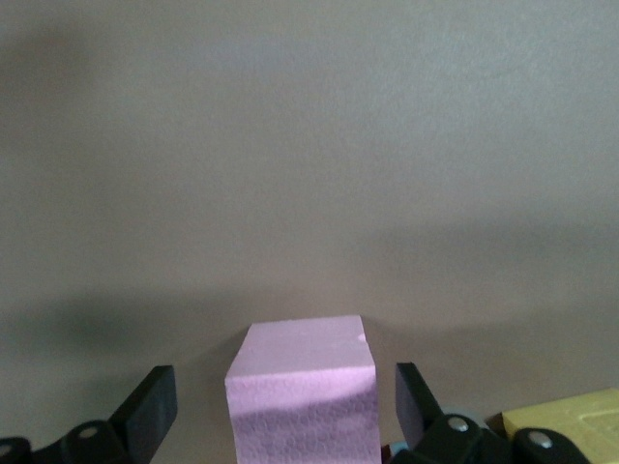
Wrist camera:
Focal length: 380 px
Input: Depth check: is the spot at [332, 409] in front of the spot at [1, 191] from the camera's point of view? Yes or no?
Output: yes
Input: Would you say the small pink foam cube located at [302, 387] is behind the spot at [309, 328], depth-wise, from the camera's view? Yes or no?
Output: no
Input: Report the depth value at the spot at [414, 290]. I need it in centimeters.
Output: 20.2cm
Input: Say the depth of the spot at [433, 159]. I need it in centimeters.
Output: 19.5cm
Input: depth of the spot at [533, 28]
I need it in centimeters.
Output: 18.8cm
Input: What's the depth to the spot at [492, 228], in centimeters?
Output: 19.9cm
